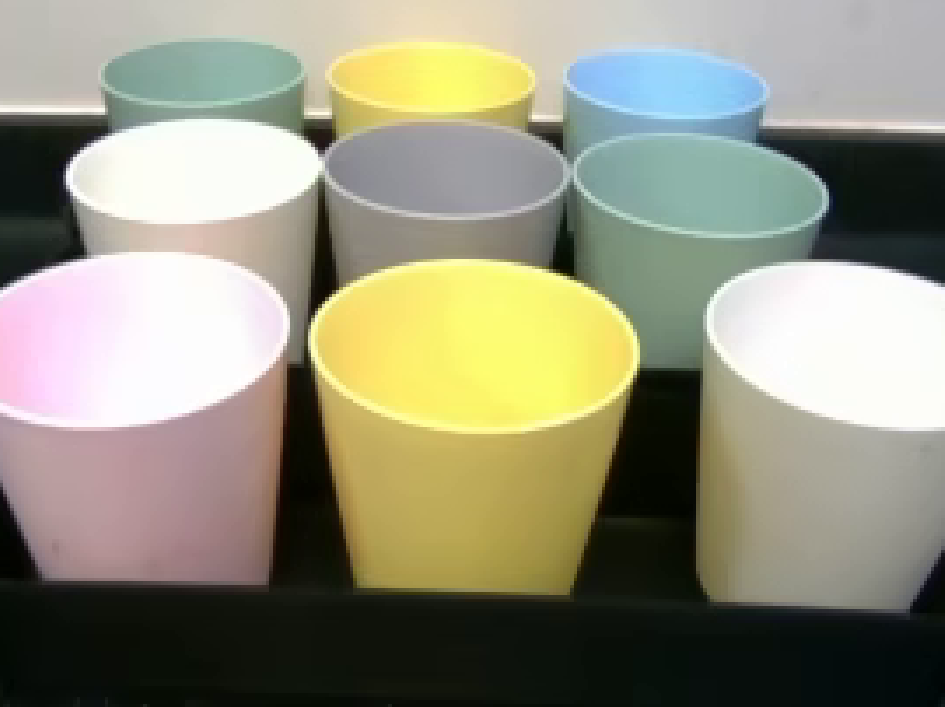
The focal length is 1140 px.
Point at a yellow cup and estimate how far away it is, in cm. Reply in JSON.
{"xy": [470, 351], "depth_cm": 29.1}
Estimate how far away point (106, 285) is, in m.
0.28
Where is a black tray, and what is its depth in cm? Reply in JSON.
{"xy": [631, 645], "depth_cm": 25.9}
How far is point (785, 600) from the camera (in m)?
0.27
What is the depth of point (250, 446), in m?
0.25
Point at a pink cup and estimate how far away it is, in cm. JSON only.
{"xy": [120, 355], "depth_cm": 28.1}
